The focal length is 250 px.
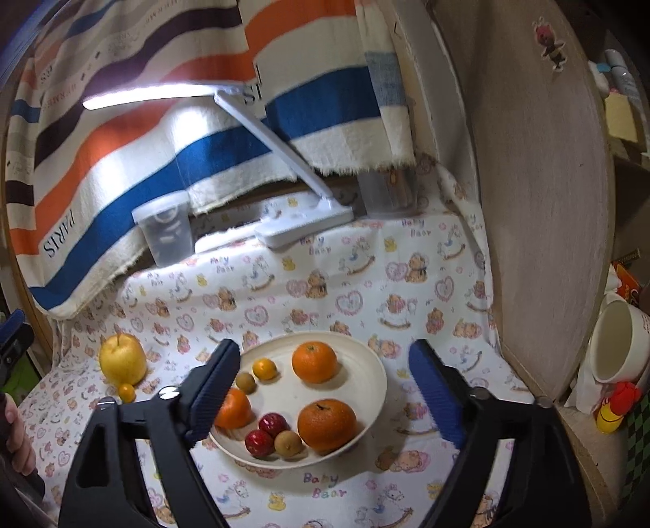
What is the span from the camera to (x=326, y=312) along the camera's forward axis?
0.333 m

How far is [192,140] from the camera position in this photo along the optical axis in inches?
11.53

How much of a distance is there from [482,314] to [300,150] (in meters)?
0.327

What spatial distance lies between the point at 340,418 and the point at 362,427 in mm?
29

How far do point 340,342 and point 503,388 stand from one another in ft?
0.669

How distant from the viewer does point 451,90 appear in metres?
0.239

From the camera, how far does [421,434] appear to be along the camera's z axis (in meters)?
0.184

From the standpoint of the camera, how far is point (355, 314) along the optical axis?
32.6 centimetres

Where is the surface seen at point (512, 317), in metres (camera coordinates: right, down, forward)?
(0.225, 0.052, 0.236)

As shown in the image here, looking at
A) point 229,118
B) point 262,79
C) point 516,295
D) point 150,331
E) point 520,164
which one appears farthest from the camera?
point 150,331

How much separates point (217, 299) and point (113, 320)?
0.286 metres

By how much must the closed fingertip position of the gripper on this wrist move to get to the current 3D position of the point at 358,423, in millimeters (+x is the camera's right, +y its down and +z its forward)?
(28, 95, 61)

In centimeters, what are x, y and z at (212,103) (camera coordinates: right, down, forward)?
(-17.0, -25.7, 28.2)

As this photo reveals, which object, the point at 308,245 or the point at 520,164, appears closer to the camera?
the point at 520,164

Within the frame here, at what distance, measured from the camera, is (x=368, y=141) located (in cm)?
22.9

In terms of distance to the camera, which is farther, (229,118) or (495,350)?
(229,118)

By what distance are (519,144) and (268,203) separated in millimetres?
377

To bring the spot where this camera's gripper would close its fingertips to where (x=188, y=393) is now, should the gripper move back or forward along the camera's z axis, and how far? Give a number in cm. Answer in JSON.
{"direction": "back", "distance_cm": 6.1}

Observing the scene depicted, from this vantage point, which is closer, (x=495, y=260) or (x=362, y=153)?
(x=362, y=153)

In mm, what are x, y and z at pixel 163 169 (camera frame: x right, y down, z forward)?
(-288, -188, 350)

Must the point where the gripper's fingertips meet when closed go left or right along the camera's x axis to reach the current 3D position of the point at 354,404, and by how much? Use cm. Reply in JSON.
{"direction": "right", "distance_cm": 2.8}

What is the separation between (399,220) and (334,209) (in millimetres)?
89

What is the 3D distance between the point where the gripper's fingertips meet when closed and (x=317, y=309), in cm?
20.4

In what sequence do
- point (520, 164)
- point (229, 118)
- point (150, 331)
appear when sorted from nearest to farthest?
point (520, 164) < point (229, 118) < point (150, 331)

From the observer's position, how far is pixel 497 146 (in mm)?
201

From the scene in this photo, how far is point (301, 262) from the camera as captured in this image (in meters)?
0.318

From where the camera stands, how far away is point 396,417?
210 millimetres
